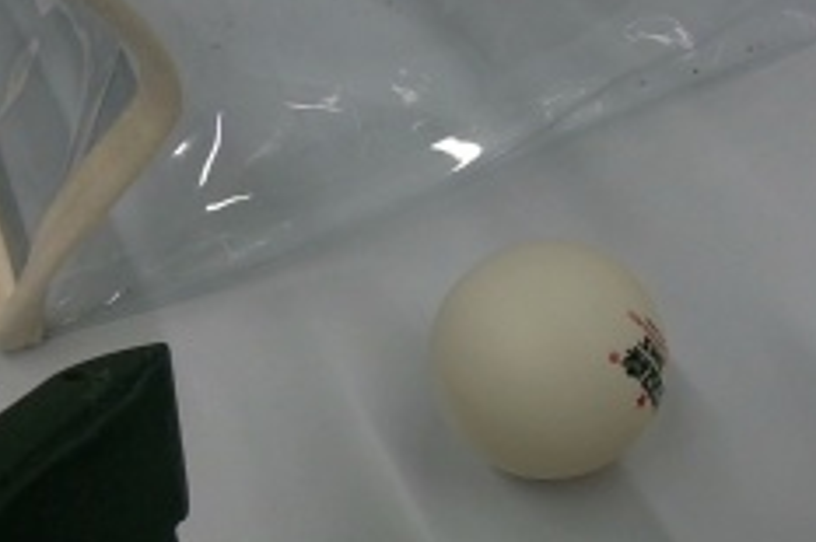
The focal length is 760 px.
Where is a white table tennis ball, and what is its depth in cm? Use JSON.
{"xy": [548, 361], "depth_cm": 11.2}
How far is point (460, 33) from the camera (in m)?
0.201
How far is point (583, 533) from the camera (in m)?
0.132
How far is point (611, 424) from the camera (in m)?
0.114
